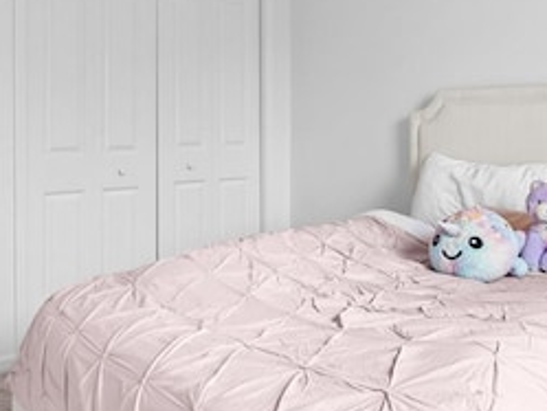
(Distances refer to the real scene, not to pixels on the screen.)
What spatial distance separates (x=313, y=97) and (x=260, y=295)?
2264 millimetres

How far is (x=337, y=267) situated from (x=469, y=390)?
3.31ft

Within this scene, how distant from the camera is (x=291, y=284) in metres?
1.98

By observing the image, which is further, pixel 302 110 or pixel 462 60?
pixel 302 110

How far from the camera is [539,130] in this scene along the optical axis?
9.20 feet

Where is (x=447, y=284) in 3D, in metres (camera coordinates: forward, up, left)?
(2.10, -0.22, -0.50)

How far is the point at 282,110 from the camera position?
4.07m

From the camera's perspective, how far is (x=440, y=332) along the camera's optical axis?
4.99 feet

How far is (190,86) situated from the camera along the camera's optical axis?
12.1 ft

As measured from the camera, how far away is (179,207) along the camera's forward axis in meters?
3.72

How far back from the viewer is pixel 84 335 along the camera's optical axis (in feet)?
5.44

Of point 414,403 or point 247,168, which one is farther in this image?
point 247,168

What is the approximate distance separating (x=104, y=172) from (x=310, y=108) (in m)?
1.29

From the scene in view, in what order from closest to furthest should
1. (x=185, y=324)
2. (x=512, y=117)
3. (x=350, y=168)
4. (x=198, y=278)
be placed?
1. (x=185, y=324)
2. (x=198, y=278)
3. (x=512, y=117)
4. (x=350, y=168)

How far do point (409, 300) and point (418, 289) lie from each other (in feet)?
0.52

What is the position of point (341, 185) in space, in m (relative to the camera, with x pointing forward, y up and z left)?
(3.81, 0.12, -0.36)

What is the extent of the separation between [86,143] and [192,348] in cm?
206

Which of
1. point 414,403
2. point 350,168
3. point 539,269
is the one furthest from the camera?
point 350,168

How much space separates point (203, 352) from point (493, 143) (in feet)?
6.36

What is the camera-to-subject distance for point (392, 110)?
3.47 m

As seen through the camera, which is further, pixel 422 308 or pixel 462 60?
pixel 462 60

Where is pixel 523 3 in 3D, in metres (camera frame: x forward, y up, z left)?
(2.88, 0.87, -1.05)

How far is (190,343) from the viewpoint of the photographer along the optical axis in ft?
4.88
